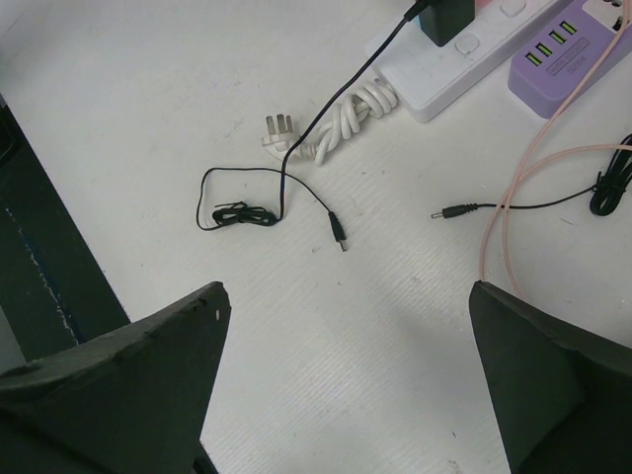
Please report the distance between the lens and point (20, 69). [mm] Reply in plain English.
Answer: The distance between the lens and point (20, 69) is 545 mm.
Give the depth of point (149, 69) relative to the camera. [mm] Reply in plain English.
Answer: Point (149, 69) appears at a camera distance of 465 mm.
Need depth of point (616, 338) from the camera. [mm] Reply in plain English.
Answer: The camera sees point (616, 338) at a depth of 272 mm.
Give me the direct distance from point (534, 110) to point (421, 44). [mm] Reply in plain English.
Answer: Taking depth into account, point (534, 110) and point (421, 44) are 100 mm apart.
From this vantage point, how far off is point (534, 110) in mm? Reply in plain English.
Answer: The z-distance from the camera to point (534, 110) is 310 mm.
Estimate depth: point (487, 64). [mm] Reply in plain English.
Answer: The distance between the lens and point (487, 64) is 314 mm.
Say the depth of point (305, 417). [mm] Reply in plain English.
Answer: By my estimate, point (305, 417) is 347 mm from the camera.
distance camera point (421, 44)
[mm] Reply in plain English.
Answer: The camera's distance to point (421, 44) comes out to 323 mm.
